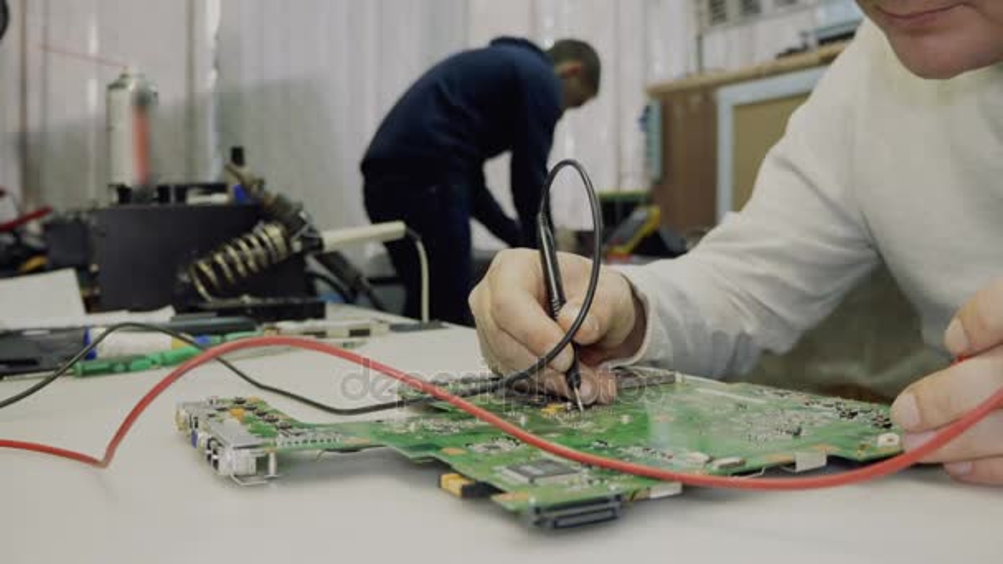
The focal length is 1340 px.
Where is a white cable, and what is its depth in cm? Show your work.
Pixel: (423, 277)
Edges: (416, 235), (426, 322)
Apparent size = √((426 - 416)² + (322 - 235)²) = 88 px
Actual size ≈ 8.0 cm
Distance = focal length × actual size / apparent size = 1340 × 8.0 / 88 = 121.8 cm
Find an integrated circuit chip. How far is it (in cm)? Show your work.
Pixel: (540, 472)
Edges: (500, 472), (578, 472)
Apparent size = 578 - 500 = 78 px
Actual size ≈ 3.0 cm
Distance = focal length × actual size / apparent size = 1340 × 3.0 / 78 = 51.5 cm
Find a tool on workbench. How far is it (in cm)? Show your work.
Pixel: (556, 297)
Edges: (540, 213), (579, 409)
Apparent size = √((579 - 540)² + (409 - 213)²) = 200 px
Actual size ≈ 10.4 cm
Distance = focal length × actual size / apparent size = 1340 × 10.4 / 200 = 69.7 cm
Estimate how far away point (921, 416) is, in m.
0.553
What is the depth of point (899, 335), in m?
0.969
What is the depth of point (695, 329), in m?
0.810
